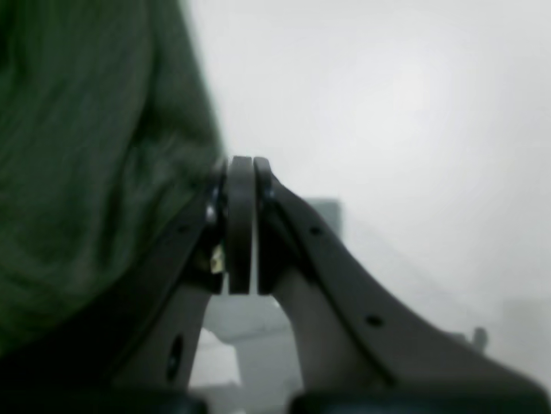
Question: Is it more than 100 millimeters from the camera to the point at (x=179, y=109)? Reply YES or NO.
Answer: YES

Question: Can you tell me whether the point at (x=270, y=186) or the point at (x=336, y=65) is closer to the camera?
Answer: The point at (x=270, y=186)

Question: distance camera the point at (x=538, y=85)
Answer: 132 millimeters

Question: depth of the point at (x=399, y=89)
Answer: 142 millimeters

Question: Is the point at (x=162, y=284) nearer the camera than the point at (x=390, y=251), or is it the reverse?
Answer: The point at (x=162, y=284)

